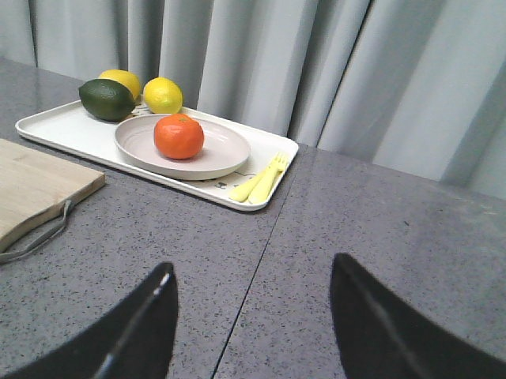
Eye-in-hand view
- Direction check: does moving the orange @ (178, 136) to the tray @ (66, 128) mean going left or right in the image?
[A] left
[B] right
- A
- The orange @ (178, 136) is fixed in place; which horizontal direction should the wooden cutting board @ (37, 181) be shifted to reach it?
[A] left
[B] right
- B
- Is the orange @ (178, 136) too wide to fit between gripper fingers opened all the way to 4 cm?
[A] Yes
[B] No
- A
- If you use the plate @ (225, 150) as a reference, is the wooden cutting board @ (37, 181) on the left or the right in the photo?
[A] left
[B] right
- A
